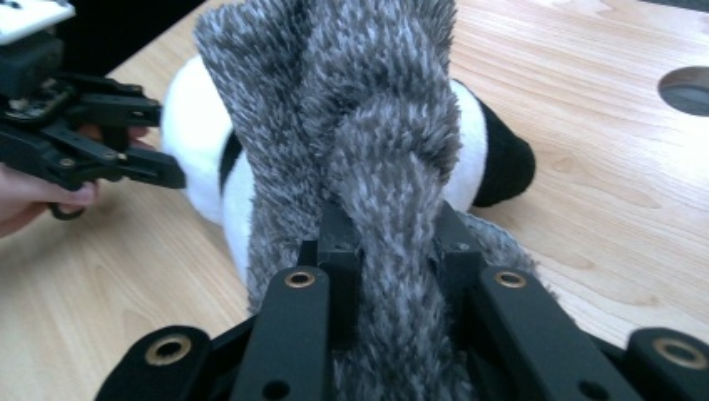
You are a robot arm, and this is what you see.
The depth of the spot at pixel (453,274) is 7 centimetres.
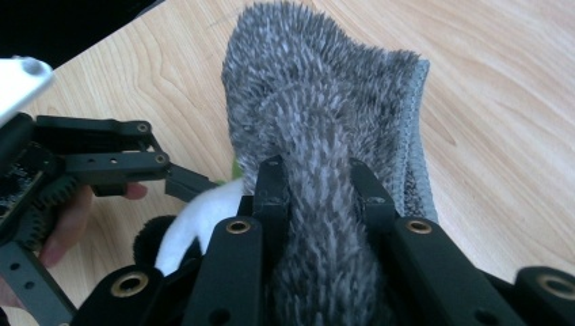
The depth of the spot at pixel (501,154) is 21 centimetres.
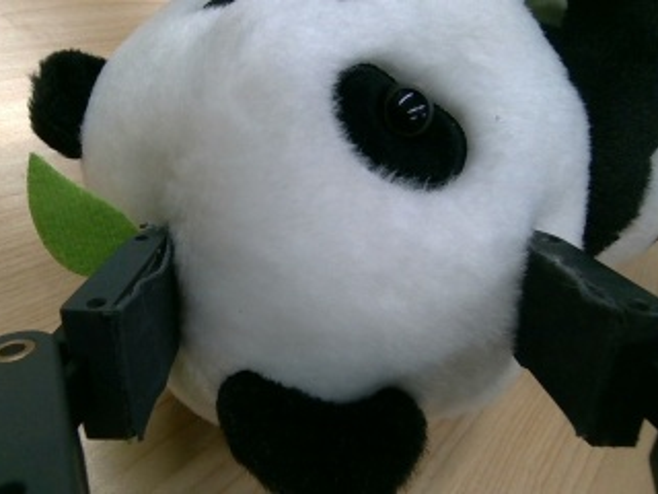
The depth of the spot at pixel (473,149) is 9 centimetres.
